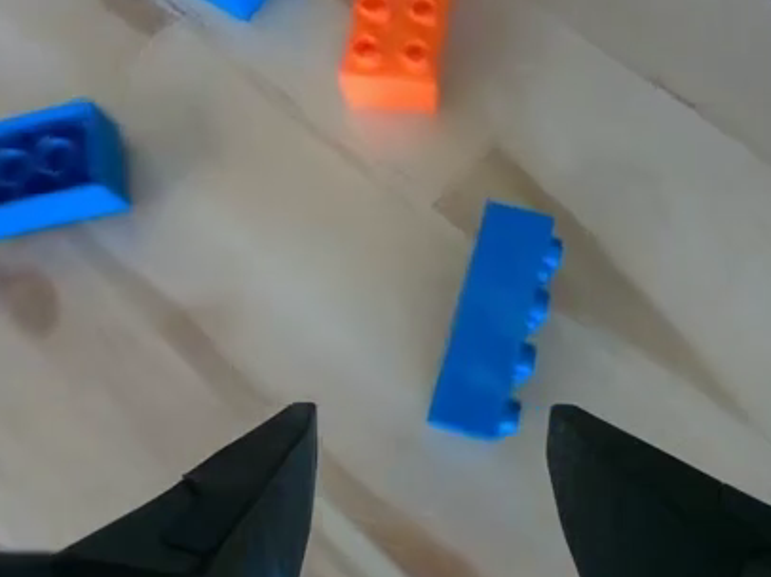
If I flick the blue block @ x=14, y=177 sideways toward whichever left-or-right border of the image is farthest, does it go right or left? right
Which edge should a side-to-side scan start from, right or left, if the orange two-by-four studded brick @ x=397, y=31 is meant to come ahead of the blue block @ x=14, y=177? right
